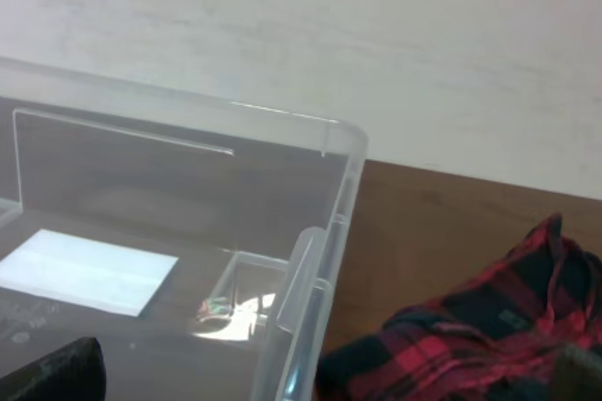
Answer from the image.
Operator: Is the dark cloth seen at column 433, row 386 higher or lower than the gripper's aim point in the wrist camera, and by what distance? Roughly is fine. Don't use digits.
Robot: Eleven centimetres down
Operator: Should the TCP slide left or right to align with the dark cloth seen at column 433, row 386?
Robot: Right
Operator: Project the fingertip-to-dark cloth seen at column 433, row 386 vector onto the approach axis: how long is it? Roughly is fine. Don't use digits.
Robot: Eleven centimetres
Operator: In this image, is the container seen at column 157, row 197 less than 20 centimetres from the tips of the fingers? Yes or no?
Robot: No
